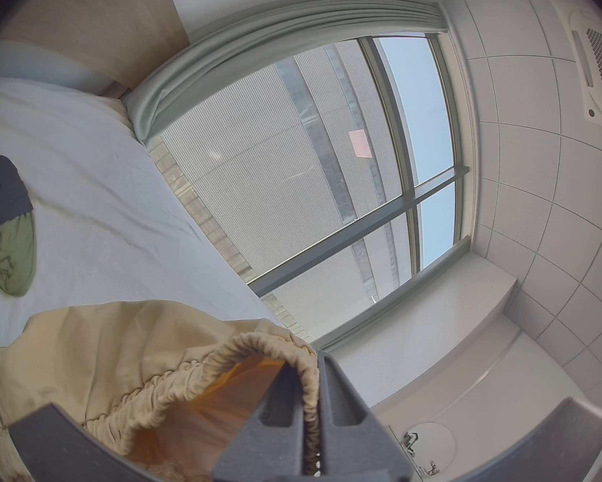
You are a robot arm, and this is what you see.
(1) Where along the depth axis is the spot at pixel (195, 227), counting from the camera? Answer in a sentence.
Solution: The spot at pixel (195, 227) lies at roughly 103.6 cm from the camera.
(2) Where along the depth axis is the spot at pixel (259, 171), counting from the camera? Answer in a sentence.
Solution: The spot at pixel (259, 171) lies at roughly 122.0 cm from the camera.
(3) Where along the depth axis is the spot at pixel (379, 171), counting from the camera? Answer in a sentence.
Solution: The spot at pixel (379, 171) lies at roughly 151.5 cm from the camera.
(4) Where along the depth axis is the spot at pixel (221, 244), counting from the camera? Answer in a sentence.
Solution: The spot at pixel (221, 244) lies at roughly 133.0 cm from the camera.
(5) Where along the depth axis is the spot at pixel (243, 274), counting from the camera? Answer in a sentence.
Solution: The spot at pixel (243, 274) lies at roughly 149.9 cm from the camera.
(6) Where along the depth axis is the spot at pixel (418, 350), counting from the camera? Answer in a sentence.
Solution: The spot at pixel (418, 350) lies at roughly 154.6 cm from the camera.
